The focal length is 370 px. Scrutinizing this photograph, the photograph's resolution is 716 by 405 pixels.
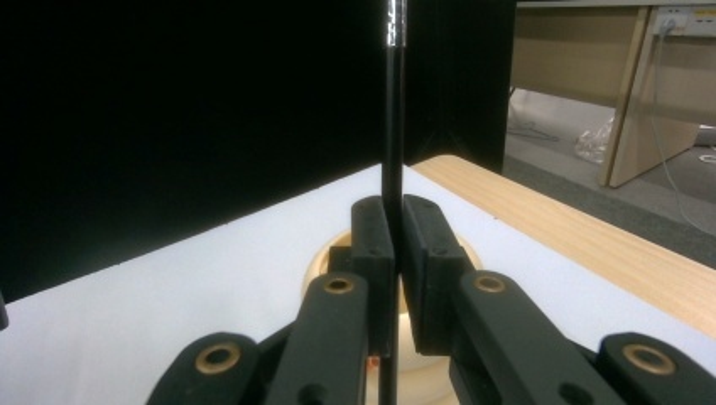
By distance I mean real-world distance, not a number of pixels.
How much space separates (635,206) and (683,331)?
156.0cm

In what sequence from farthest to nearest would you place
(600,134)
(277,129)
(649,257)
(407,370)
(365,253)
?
1. (600,134)
2. (277,129)
3. (649,257)
4. (407,370)
5. (365,253)

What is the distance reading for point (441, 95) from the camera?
50.07 inches

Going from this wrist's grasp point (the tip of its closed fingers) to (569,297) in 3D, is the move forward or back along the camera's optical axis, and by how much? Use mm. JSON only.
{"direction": "forward", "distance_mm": 176}

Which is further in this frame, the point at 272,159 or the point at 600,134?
the point at 600,134

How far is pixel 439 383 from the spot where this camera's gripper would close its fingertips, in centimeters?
12.4

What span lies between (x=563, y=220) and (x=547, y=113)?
2432 millimetres

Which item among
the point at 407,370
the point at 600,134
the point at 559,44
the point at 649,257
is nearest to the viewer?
the point at 407,370

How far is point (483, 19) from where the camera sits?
120.7 cm

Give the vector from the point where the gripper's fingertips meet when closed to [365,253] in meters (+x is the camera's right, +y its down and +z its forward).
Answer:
(-0.007, 0.004, -0.035)

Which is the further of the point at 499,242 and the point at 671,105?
the point at 671,105

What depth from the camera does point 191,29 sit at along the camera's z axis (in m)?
0.601

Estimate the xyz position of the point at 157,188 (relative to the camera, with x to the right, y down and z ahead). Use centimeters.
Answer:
(-36.4, -2.6, 66.7)

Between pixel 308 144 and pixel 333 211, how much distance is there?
0.391 meters

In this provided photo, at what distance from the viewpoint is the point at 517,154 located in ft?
6.713

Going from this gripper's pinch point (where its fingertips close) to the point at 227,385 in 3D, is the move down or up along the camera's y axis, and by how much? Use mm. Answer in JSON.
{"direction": "down", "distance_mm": 19}

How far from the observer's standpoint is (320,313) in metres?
0.061

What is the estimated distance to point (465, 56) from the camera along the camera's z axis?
48.93 inches

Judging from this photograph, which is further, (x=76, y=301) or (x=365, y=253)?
(x=76, y=301)

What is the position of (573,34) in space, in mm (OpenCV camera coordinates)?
(904, -703, 1525)

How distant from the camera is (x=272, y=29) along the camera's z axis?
67.2 centimetres

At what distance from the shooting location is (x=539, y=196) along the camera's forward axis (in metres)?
0.451

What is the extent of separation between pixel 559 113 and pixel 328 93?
7.179ft

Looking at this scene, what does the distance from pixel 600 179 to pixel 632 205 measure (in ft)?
0.604

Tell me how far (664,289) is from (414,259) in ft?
1.105

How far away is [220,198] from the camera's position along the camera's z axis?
0.739 meters

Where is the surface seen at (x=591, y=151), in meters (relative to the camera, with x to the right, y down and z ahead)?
(1.229, -0.269, 1.911)
